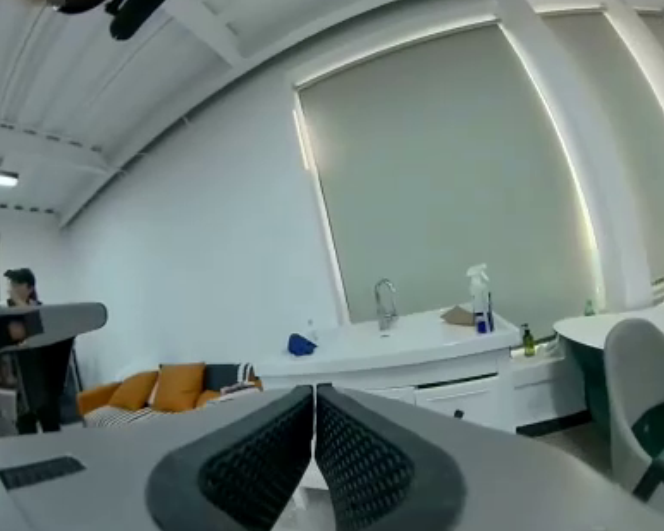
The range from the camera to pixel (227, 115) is 1.76 metres.
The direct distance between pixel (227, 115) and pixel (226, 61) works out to 0.43 metres.
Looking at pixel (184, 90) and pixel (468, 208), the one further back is pixel (184, 90).
